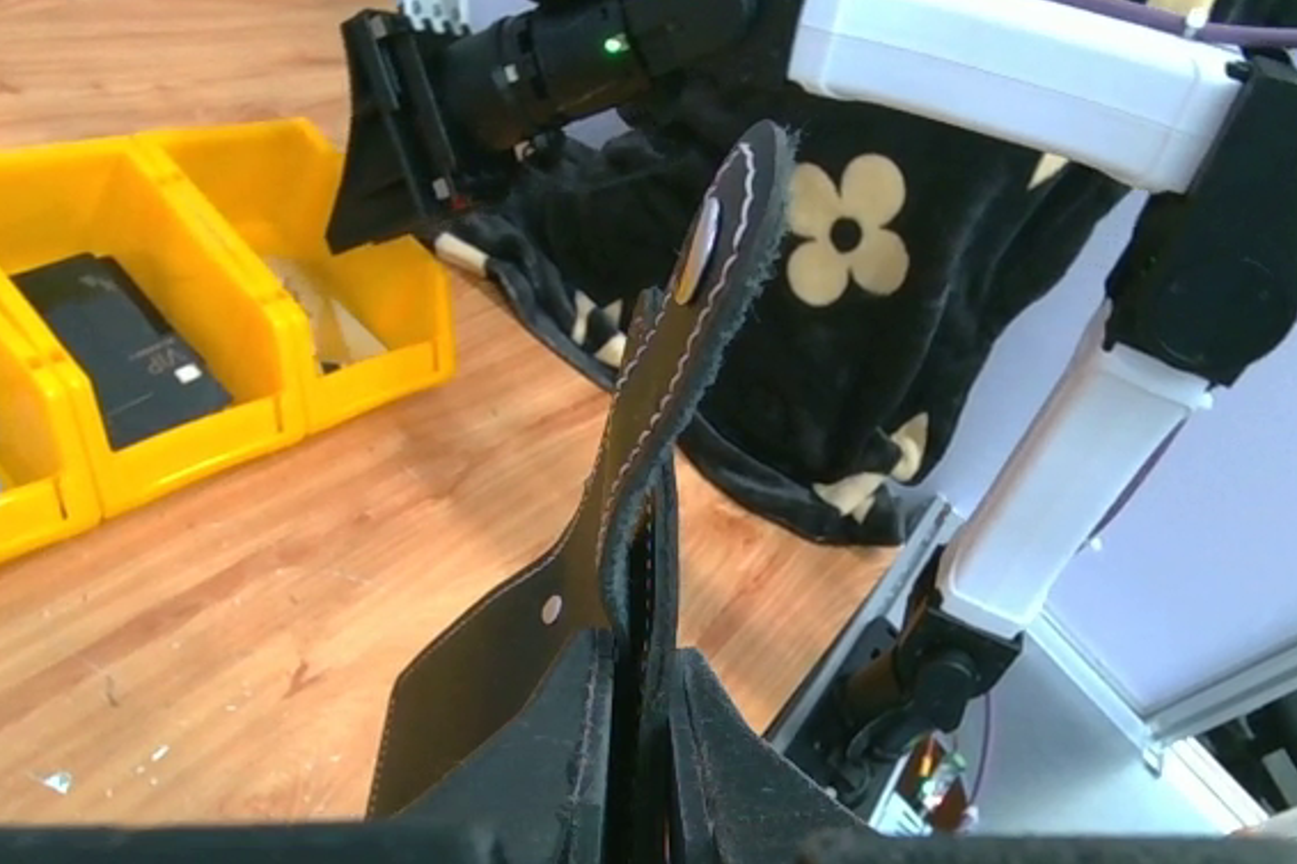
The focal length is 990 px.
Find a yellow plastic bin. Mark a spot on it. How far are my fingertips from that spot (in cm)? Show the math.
Where the fingertips would meet: pixel (647, 654), depth ≈ 14.9 cm
Yellow plastic bin: pixel (37, 205), depth ≈ 50.5 cm
Ahead = object depth − fingertip depth = 50.5 − 14.9 = 35.6 cm
Right of the fingertips ≈ -31.7 cm
Down from the fingertips ≈ -18.6 cm
Distance = √(ahead² + right² + down²) = √(35.6² + (-31.7)² + (-18.6)²) = 51.2 cm
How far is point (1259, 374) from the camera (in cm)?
75.8
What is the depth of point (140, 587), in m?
0.48
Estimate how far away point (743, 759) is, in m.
0.10
